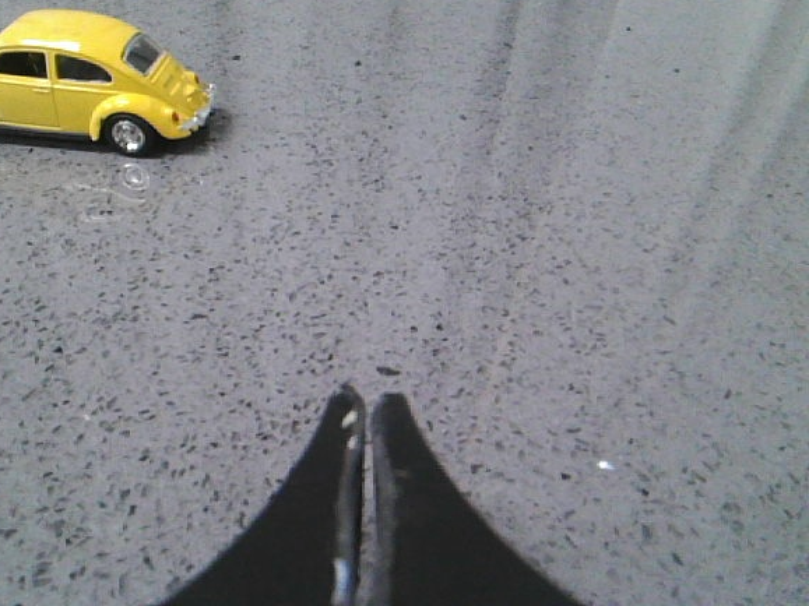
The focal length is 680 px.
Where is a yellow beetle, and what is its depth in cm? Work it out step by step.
Pixel: (64, 71)
Endpoints: (60, 133), (71, 9)
Span in the image = sqrt((71 - 60)^2 + (133 - 9)^2) = 124 px
Actual span ≈ 4.8 cm
Distance = focal length * actual span / span in the image = 680 * 4.8 / 124 = 26.3 cm
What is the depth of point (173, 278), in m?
0.20
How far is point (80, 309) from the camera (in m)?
0.19
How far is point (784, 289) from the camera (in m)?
0.22
